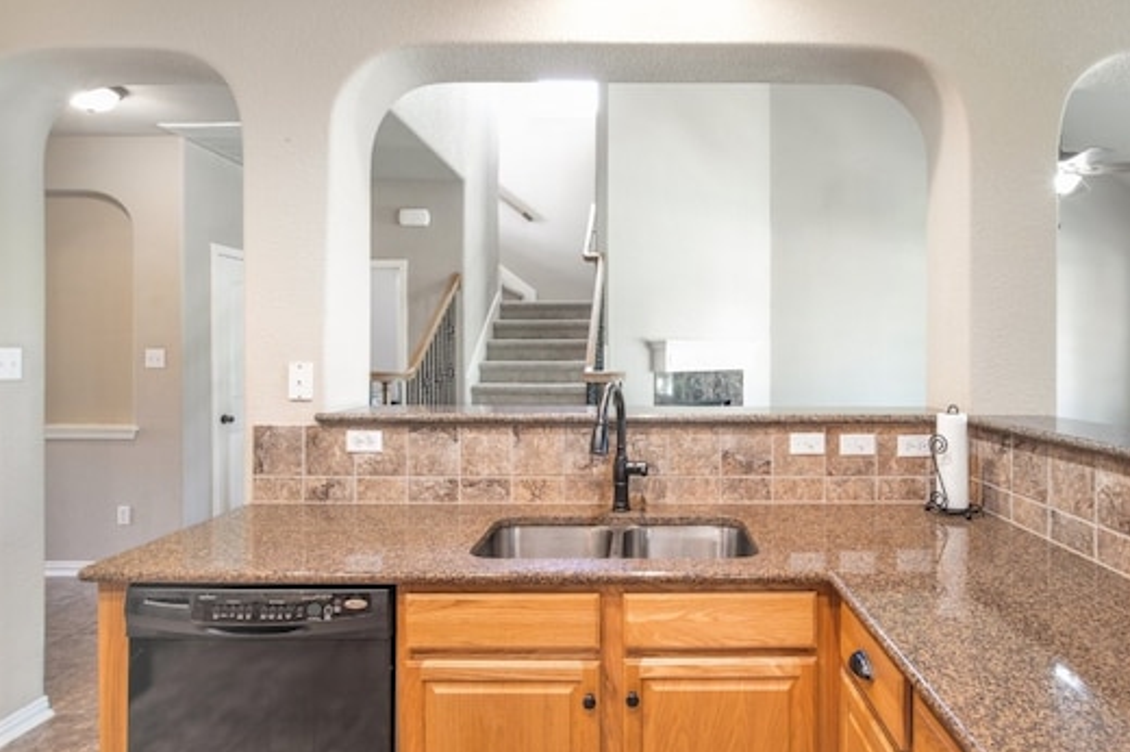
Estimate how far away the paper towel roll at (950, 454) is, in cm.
192.4
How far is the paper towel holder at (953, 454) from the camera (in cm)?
194.3
